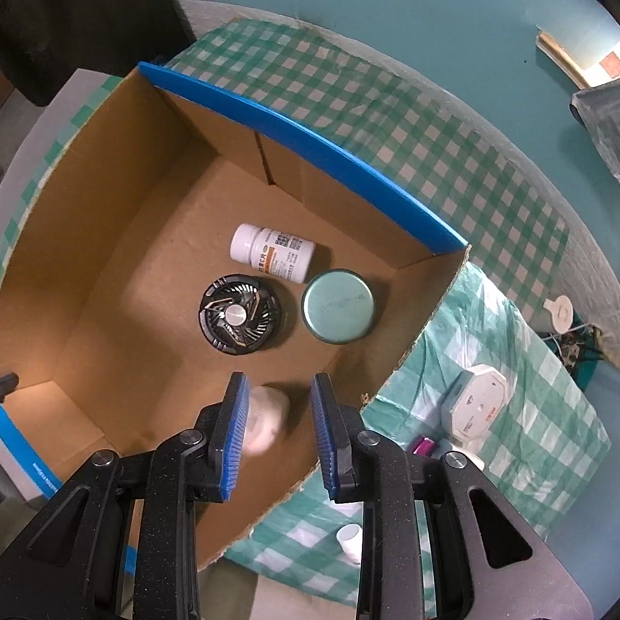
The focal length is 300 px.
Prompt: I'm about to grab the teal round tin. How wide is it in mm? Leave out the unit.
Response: 42

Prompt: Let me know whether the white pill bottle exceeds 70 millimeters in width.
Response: No

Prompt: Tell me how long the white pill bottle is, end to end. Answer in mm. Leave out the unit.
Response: 57

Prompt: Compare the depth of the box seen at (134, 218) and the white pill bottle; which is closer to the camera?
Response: white pill bottle

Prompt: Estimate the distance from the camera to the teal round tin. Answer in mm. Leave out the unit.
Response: 164

